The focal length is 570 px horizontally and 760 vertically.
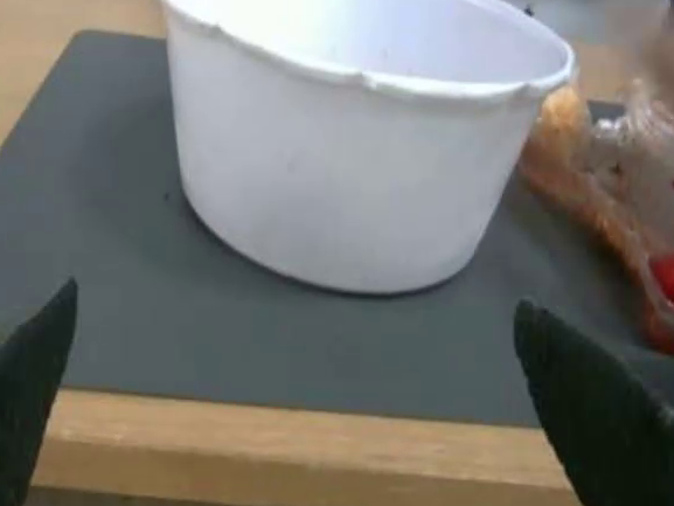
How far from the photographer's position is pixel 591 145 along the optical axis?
487mm

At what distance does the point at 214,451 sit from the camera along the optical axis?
210 millimetres

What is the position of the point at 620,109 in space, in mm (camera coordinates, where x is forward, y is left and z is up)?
(634, -282, 107)

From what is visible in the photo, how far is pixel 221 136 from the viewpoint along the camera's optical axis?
274mm

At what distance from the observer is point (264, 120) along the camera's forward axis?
25.7 cm

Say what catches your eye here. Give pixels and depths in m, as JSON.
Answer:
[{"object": "white bowl", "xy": [355, 129], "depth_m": 0.251}, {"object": "grey mat", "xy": [74, 245], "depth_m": 0.279}]

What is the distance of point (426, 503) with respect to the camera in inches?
9.16

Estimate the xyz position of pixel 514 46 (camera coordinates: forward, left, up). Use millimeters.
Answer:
(365, -103, 91)

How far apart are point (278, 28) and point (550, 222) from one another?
0.213 meters

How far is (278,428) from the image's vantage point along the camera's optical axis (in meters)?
0.225

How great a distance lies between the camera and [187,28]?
26.3cm

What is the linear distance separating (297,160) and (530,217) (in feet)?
0.673

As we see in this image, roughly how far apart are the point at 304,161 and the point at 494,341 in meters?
0.118

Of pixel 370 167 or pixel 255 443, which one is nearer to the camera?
pixel 255 443

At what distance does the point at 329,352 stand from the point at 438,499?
6.7 cm

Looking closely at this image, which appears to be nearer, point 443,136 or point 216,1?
point 443,136

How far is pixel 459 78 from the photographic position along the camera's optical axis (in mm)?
396
